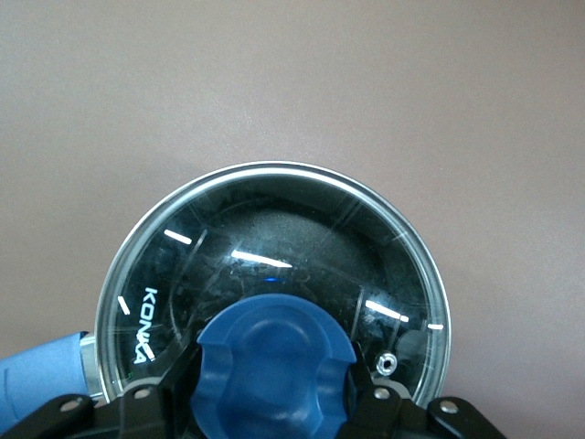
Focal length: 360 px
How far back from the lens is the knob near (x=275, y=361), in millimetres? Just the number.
133
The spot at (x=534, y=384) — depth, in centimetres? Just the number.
26.4
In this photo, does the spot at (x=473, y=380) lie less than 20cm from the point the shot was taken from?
No
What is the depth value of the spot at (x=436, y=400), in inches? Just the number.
4.2
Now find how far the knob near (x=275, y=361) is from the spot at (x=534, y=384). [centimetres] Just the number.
23.9
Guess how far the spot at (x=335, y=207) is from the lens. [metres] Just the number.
0.177
